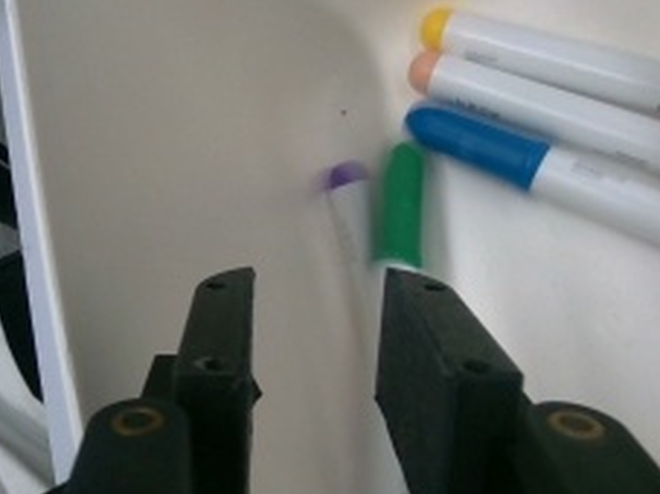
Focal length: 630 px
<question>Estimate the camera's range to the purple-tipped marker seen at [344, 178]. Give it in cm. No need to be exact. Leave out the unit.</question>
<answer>22</answer>
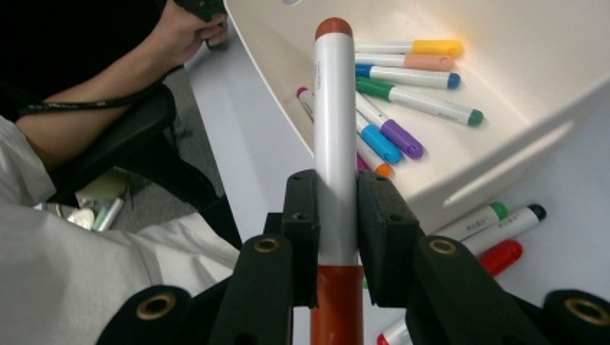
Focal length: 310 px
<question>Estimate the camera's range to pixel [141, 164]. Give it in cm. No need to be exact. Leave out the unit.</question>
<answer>52</answer>
